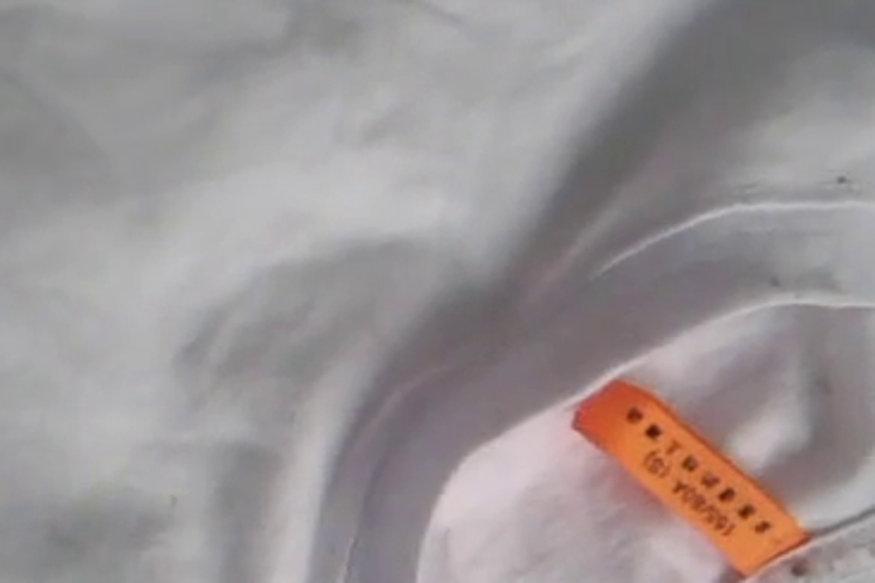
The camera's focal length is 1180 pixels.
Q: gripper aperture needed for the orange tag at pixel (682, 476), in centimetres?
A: about 1.4 centimetres
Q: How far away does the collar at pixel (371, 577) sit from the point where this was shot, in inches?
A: about 7.7 inches
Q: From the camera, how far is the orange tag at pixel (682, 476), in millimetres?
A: about 208 millimetres
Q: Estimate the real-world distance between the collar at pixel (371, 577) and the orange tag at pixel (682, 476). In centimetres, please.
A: about 5.8 centimetres
